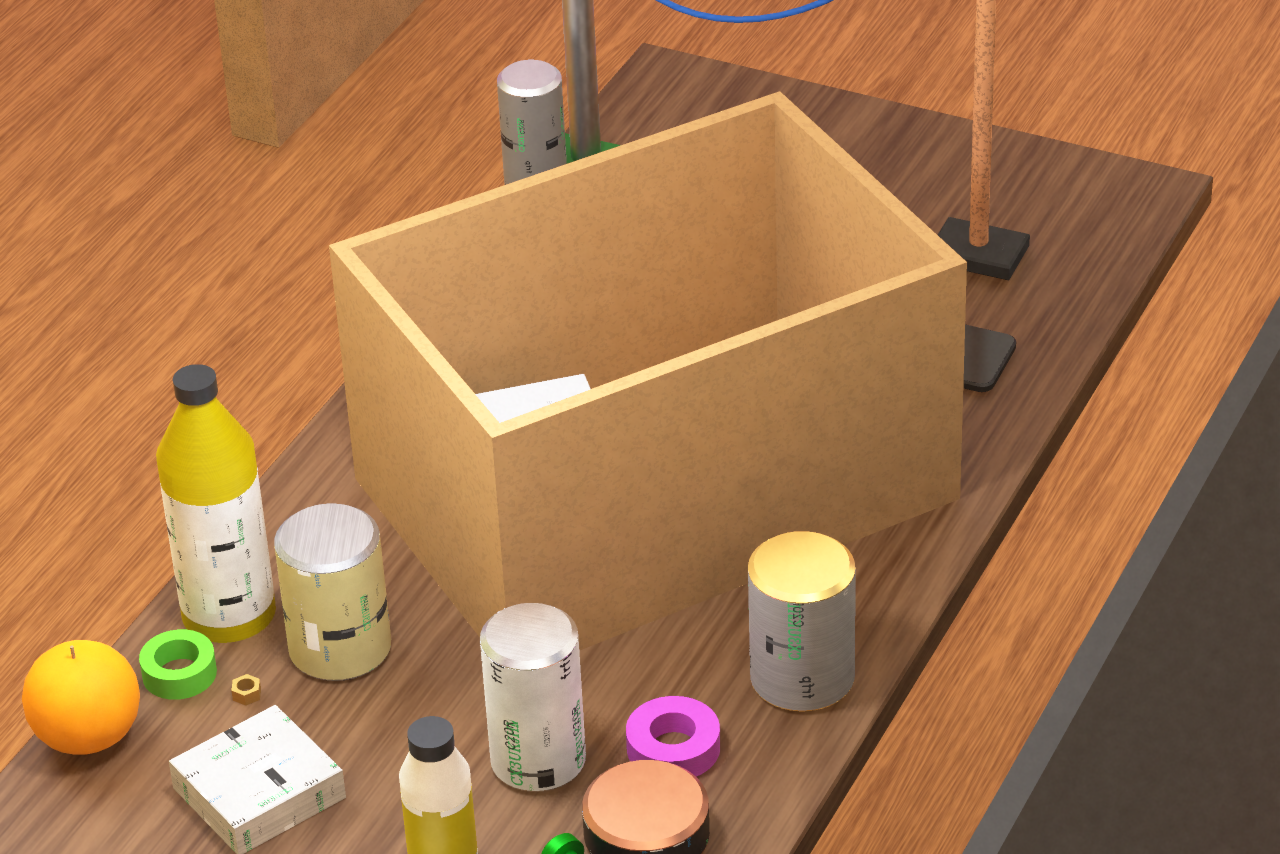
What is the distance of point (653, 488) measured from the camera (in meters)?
2.44

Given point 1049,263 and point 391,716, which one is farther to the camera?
point 1049,263

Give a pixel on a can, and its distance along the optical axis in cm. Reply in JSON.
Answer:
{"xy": [802, 621], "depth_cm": 237.6}

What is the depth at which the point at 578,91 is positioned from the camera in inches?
114.18

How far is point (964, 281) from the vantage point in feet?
8.14

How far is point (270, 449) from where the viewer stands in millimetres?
4022

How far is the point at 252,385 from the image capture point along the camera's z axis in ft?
13.51

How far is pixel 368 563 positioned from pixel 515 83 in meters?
0.56

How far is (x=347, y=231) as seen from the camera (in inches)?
171.50

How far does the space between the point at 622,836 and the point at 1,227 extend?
2299mm

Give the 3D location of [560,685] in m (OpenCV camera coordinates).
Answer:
(-0.053, 0.173, 2.324)

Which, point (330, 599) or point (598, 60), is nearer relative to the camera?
point (330, 599)

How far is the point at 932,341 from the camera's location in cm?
249.9

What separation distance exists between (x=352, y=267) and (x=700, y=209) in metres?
0.31

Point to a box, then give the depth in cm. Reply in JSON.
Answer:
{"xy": [257, 779], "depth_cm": 236.2}

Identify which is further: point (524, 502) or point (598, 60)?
point (598, 60)

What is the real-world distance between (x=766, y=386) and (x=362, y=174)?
208.4 centimetres

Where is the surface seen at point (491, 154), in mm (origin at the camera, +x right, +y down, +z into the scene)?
(-192, -351, 4478)

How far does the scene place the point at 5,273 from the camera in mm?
4312
